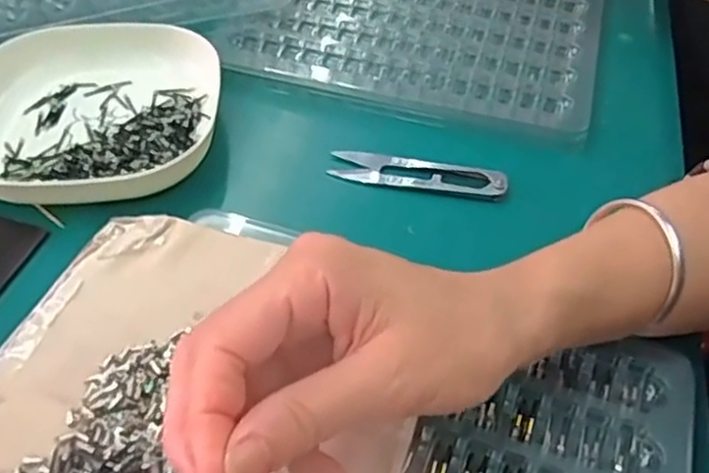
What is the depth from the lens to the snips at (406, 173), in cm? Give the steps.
Edges: (331, 167), (507, 188)
Physical size across the line of sight ≈ 10.5 cm
Size in the image = √((507 - 331)² + (188 - 167)²) = 177 px
Focal length ≈ 710 px
Depth = focal length · physical size / size in the image = 710 · 10.5 / 177 = 42.1 cm
